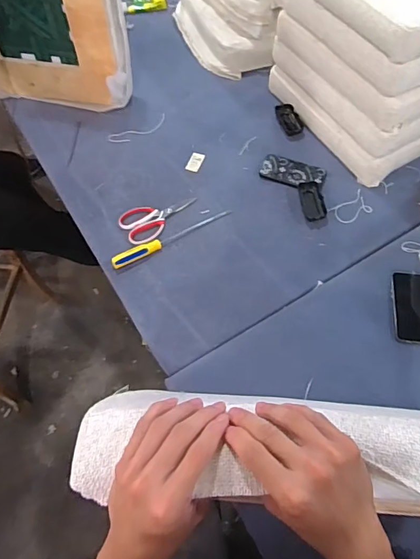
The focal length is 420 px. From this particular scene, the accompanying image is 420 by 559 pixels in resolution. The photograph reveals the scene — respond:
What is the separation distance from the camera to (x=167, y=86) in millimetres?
1284

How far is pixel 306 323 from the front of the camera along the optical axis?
88.1 cm

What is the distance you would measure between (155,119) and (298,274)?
0.632 metres

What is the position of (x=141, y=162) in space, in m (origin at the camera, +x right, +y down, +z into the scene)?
(-0.179, -0.311, 1.132)

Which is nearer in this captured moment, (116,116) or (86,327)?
(116,116)

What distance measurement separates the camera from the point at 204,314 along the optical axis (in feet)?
3.010

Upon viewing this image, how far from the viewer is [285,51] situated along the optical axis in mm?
1126

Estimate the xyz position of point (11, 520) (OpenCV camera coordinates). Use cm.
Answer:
(-64.4, 78.9, 144.7)

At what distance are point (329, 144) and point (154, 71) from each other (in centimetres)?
60.2

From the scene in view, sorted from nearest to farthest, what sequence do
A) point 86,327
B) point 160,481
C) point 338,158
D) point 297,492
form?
point 297,492, point 160,481, point 338,158, point 86,327

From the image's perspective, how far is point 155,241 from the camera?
0.989 metres

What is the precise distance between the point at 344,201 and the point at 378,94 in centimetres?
25.6

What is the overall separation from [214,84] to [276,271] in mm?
687

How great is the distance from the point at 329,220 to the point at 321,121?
0.291 m

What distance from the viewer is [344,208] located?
3.384 feet

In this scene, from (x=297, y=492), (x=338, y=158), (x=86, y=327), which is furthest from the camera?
(x=86, y=327)

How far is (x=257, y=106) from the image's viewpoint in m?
1.234

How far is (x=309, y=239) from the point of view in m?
0.996

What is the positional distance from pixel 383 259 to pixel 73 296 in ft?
4.241

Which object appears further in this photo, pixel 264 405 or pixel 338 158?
pixel 338 158

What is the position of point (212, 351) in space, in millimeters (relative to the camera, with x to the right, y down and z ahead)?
(7, 148, 873)

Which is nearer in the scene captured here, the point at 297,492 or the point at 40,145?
the point at 297,492

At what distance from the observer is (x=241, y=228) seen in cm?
101.3
